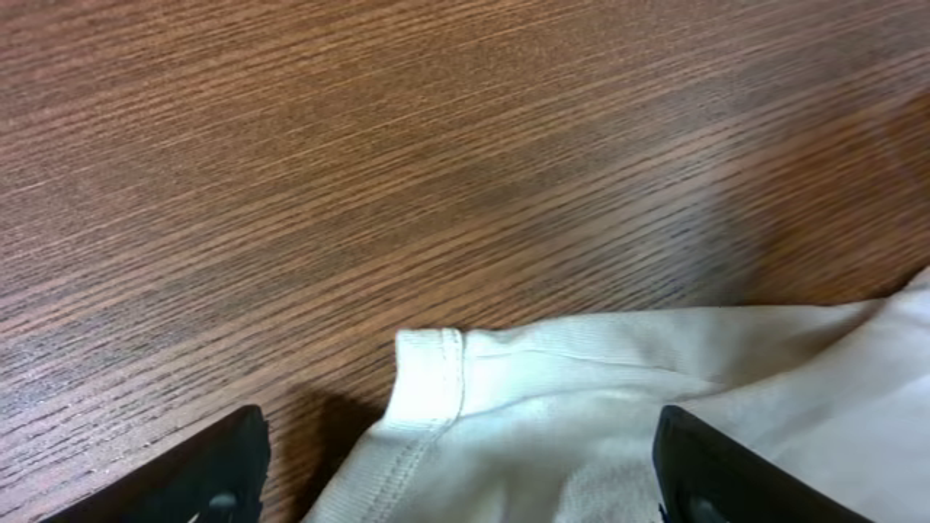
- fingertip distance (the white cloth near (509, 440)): 2.3 cm
